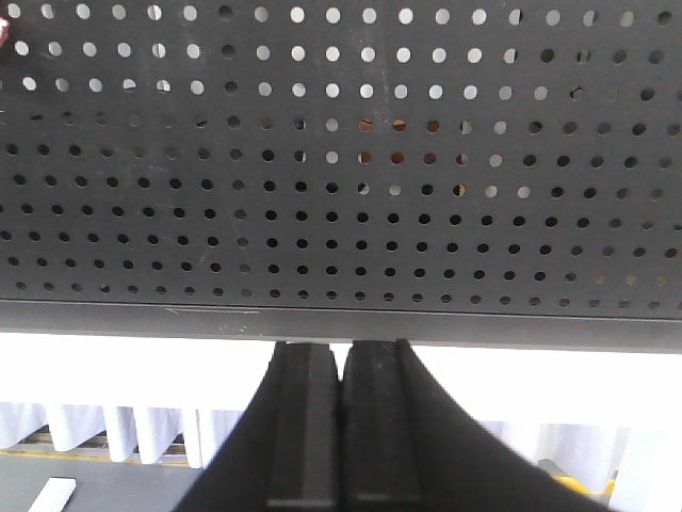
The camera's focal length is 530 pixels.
how far away is the surface at column 384, row 57 from the surface at column 123, row 56
Roughly is fine. 12 centimetres
closer one? the surface at column 102, row 234 / the surface at column 123, row 56 the surface at column 123, row 56
Let me know the depth of the surface at column 71, row 300. Roughly is fine. 30 centimetres
camera to the surface at column 286, row 155 distance pls
Roughly is fine. 26 centimetres
Is the surface at column 123, row 17 less than 40 centimetres out from the lens? yes
What's the camera depth reading for the surface at column 384, row 57? Roughly is fine. 24 centimetres
